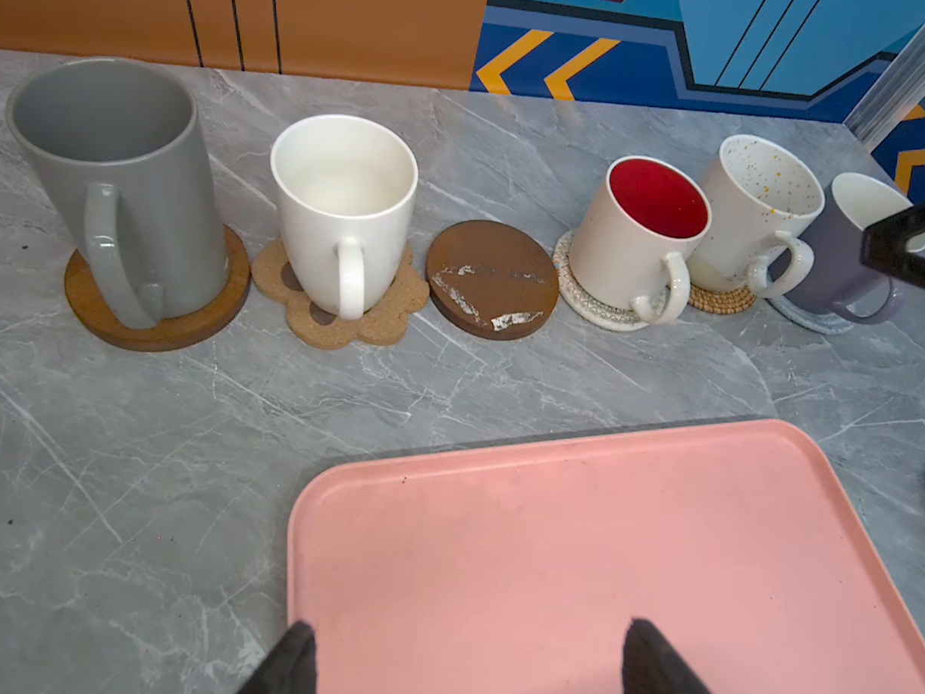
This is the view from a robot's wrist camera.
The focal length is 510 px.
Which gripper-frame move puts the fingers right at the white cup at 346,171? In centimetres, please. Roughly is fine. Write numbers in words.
left by eight centimetres, up by four centimetres, forward by twenty-nine centimetres

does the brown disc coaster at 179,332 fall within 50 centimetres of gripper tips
yes

